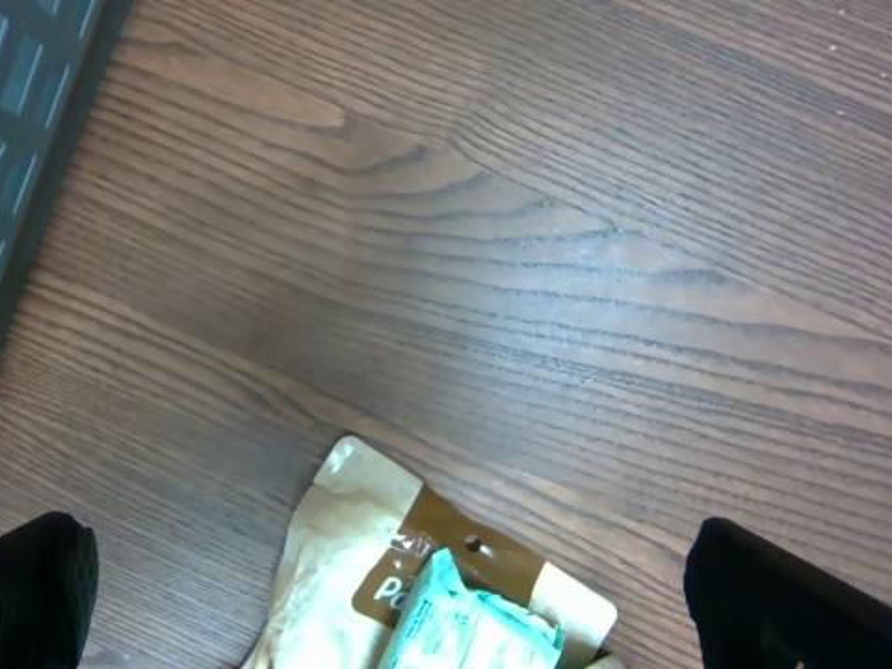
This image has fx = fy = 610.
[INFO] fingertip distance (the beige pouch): 17.9cm
